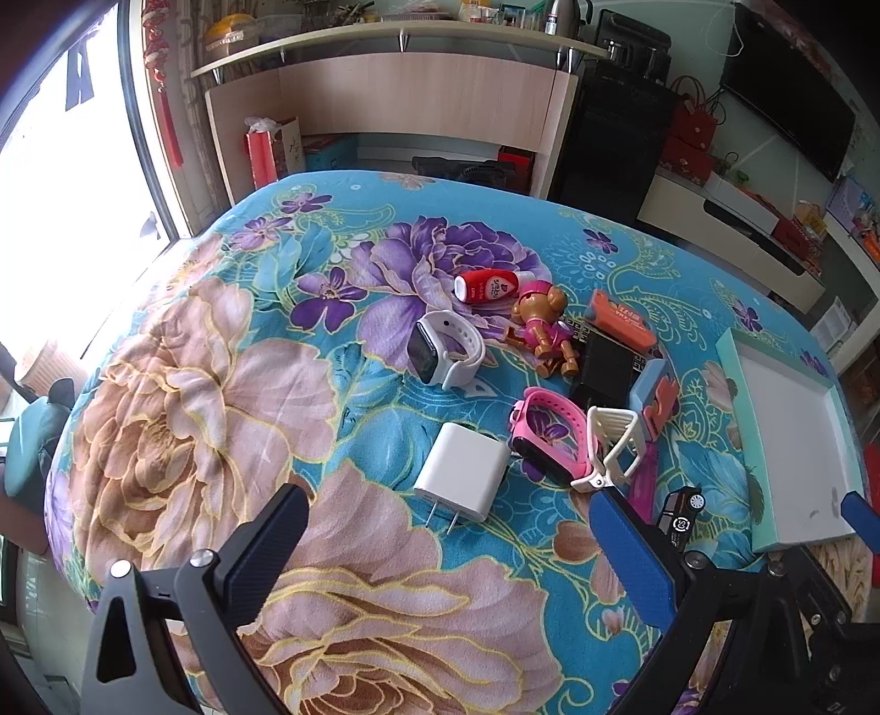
Query: From this vantage point, how far off is the floral cloth?
Result: 21.8 cm.
Query: Does the white watch located at (x=429, y=356) measure wider than 10 cm across?
Result: Nope.
Query: closer to camera: the white watch located at (x=429, y=356) or the white charger?
Result: The white charger.
Query: Say how far the floral cloth located at (x=258, y=370) is from the white charger located at (x=466, y=462).
Result: 16.2 cm.
Query: Find the distance between the pink watch located at (x=542, y=455) and the camera.
Result: 19.0 cm.
